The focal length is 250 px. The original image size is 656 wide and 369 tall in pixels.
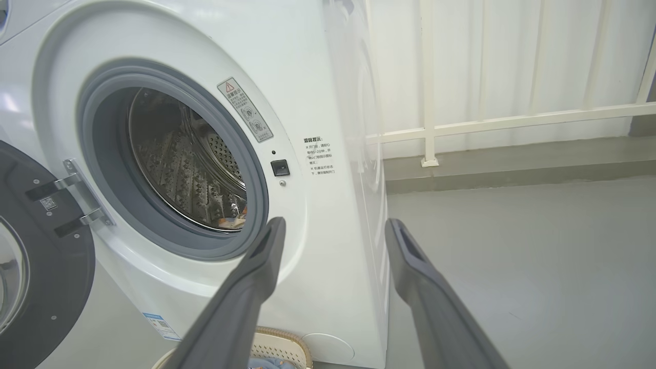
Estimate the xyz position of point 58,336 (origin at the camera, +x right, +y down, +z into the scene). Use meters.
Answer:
(-0.484, 0.239, 0.426)

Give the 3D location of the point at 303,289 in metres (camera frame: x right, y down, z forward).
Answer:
(-0.041, 0.143, 0.421)

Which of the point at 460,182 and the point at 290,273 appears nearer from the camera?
the point at 290,273

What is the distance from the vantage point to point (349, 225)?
0.334 meters

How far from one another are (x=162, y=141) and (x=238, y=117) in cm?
48.7

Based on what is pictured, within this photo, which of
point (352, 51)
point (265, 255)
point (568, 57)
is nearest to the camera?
point (265, 255)

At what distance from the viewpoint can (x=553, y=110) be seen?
98.1 cm

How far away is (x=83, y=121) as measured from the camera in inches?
14.82

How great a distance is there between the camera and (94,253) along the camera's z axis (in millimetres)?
477

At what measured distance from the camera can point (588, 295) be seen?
0.549 m

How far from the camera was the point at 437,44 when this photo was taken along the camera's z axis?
3.165 feet

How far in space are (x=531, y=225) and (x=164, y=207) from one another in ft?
3.397

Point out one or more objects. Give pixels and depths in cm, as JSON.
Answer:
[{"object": "white railing", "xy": [512, 123], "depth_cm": 102.5}]

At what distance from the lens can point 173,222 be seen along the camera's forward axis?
1.733ft

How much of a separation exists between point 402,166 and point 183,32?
1.080 m

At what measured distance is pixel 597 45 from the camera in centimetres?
83.4

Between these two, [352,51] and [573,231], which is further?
[573,231]

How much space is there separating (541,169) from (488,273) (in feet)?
1.891
